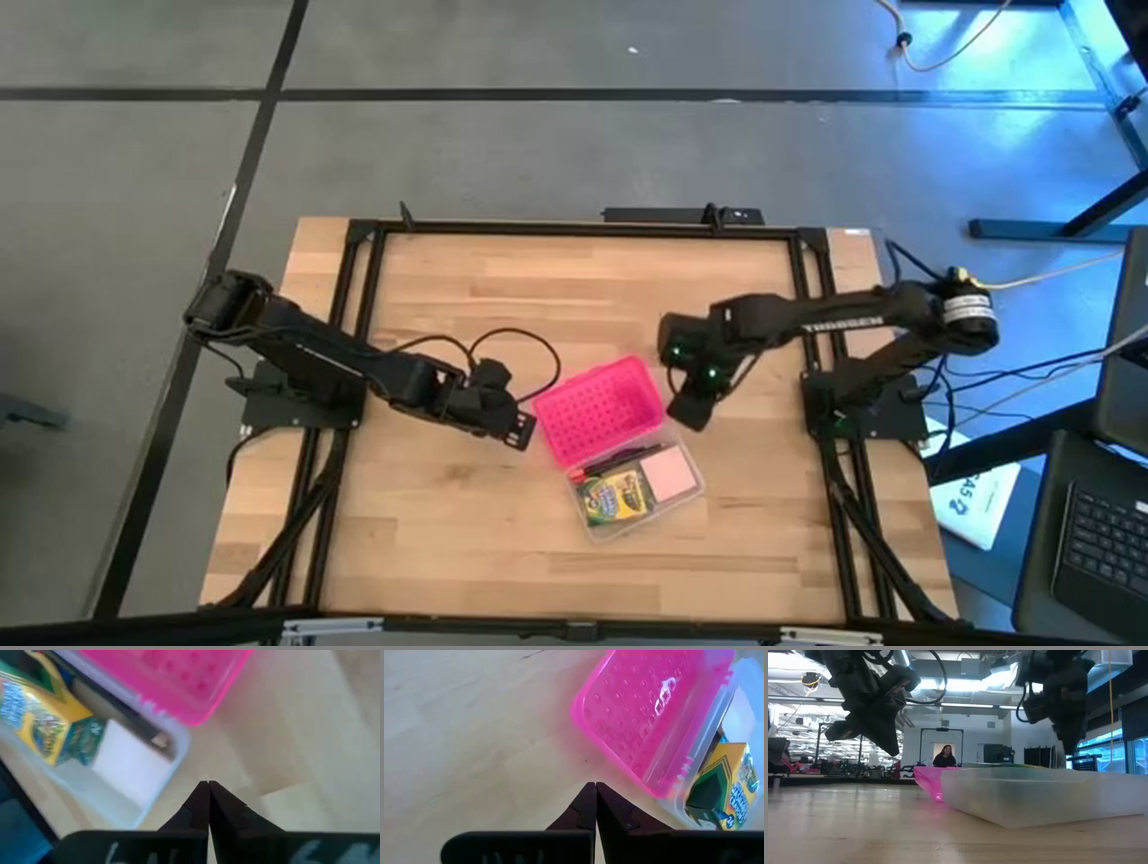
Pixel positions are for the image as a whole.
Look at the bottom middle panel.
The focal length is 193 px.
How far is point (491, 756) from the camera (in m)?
0.147
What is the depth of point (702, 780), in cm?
21.1
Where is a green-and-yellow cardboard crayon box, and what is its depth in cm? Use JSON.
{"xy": [722, 789], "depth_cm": 19.5}
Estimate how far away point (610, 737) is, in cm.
18.7
